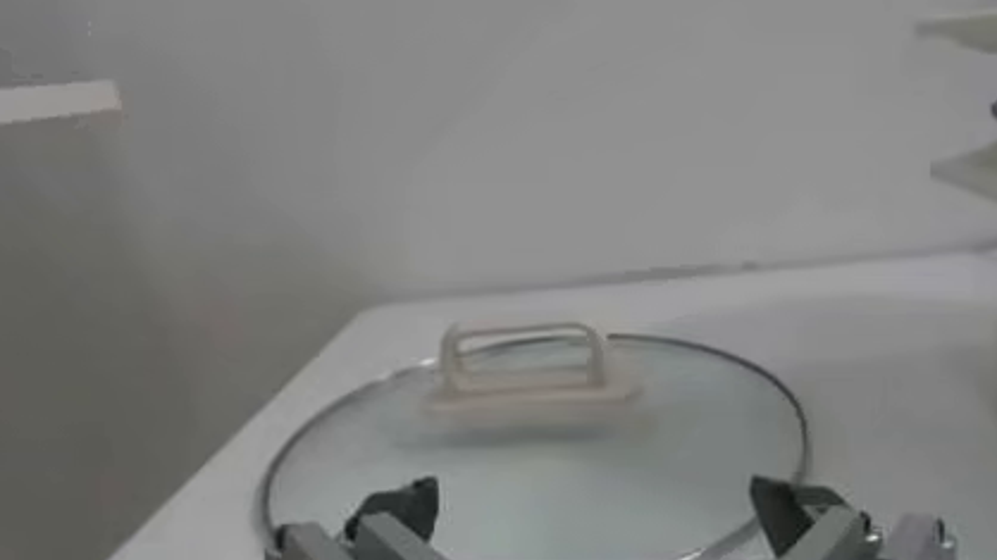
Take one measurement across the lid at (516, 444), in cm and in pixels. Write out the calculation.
Real size ≈ 29.4 cm
Endpoints: (287, 444), (807, 444)
Apparent size = 807 − 287 = 520 px
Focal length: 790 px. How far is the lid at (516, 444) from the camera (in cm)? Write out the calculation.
Depth = focal length × real size / apparent size = 790 × 29.4 / 520 = 44.7 cm
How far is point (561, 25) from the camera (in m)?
0.641
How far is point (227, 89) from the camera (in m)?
0.691
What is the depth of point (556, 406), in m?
0.420
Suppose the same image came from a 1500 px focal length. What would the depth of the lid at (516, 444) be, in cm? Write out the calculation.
Depth = focal length × real size / apparent size = 1500 × 29.4 / 520 = 84.8 cm
